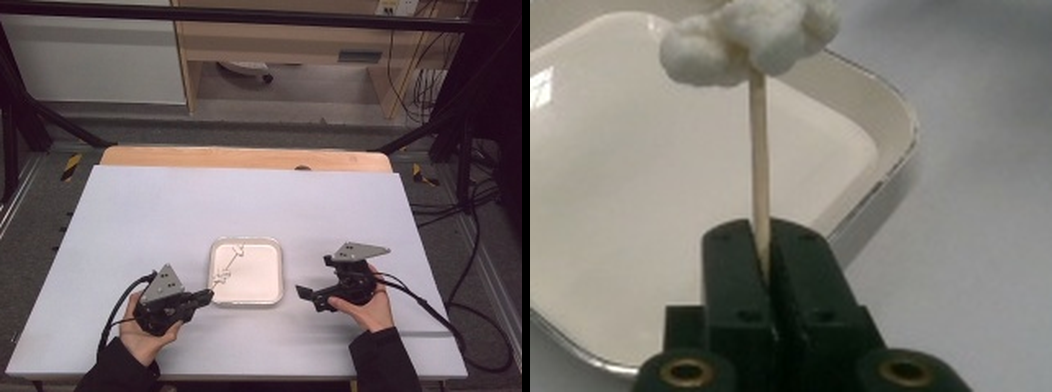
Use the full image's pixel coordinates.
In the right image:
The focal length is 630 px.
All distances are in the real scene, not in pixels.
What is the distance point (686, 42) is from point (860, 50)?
19.6 centimetres

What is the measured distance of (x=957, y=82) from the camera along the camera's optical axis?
281 millimetres

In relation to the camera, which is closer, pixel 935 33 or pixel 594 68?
pixel 594 68

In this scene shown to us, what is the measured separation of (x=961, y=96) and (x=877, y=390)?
22.4cm

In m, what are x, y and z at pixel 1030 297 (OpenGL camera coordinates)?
(0.073, -0.032, -0.205)

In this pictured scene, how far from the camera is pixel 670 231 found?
192 millimetres

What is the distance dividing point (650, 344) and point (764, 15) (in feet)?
0.330

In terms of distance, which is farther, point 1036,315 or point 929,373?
point 1036,315

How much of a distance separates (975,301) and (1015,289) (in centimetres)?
1.5

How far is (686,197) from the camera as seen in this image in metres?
0.202

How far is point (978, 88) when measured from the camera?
0.282m

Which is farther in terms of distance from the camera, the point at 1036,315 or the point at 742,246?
the point at 1036,315

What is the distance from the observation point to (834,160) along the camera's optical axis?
228 mm

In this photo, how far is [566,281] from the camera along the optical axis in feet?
0.561

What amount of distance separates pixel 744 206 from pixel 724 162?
2.0 centimetres

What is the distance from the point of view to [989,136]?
0.259 metres

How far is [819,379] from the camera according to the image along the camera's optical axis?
0.076m

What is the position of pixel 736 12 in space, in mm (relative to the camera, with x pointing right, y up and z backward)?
(-9, 28, -97)

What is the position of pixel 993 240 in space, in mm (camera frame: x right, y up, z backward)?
(66, -15, -220)

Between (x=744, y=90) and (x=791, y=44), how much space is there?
0.149 m

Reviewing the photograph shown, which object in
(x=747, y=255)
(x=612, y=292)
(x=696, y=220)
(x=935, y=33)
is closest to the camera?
(x=747, y=255)

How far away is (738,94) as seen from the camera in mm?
244

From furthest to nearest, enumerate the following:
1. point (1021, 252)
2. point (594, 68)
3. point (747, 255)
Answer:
point (594, 68) > point (1021, 252) > point (747, 255)
